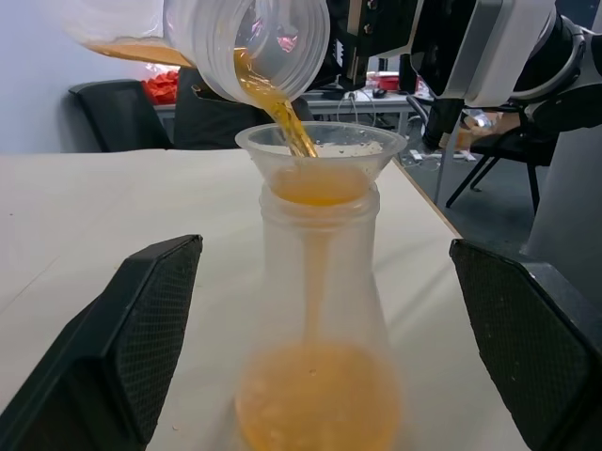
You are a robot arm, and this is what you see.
How far off is the spot at <483, 322> from whoever took this picture? About 0.083 m.
Which of these two is further from the camera: the spot at <488, 258>, the spot at <55, 132>? The spot at <55, 132>.
Tell me if the spot at <529, 364> is beyond 0.1 m from the camera. Yes or no? No.
